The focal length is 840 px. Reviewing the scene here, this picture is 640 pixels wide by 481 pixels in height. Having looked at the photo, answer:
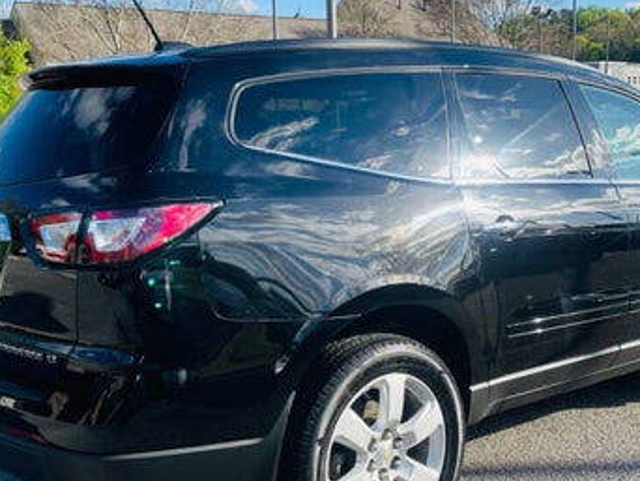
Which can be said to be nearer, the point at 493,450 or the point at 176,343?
the point at 176,343

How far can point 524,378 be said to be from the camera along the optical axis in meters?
3.54

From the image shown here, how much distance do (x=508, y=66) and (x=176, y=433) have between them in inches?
83.9

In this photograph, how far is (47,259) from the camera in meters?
2.63

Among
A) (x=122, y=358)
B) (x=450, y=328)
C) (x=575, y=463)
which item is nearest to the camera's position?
(x=122, y=358)

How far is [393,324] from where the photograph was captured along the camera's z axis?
10.2 feet

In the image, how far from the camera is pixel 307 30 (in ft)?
161

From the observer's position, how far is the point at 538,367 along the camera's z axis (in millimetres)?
3573

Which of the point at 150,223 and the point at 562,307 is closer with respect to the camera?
the point at 150,223

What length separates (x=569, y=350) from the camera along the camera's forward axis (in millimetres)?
3681

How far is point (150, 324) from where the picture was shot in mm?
2496

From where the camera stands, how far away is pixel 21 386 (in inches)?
107

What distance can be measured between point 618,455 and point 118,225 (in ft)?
8.67

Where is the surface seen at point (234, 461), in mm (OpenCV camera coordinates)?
(-272, 704, 2680)

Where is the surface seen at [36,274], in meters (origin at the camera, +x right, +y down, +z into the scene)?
(-0.90, 0.11, 2.67)

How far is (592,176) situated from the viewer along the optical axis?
12.5 ft

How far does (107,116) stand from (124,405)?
968mm

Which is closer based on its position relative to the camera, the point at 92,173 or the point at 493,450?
the point at 92,173

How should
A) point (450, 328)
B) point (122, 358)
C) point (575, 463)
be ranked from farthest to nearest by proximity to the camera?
point (575, 463)
point (450, 328)
point (122, 358)

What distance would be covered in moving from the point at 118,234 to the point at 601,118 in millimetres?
2488

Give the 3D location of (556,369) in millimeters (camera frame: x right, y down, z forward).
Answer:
(1028, 560, 3652)

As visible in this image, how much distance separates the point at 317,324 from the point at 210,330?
376mm

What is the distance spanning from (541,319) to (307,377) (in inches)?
46.6
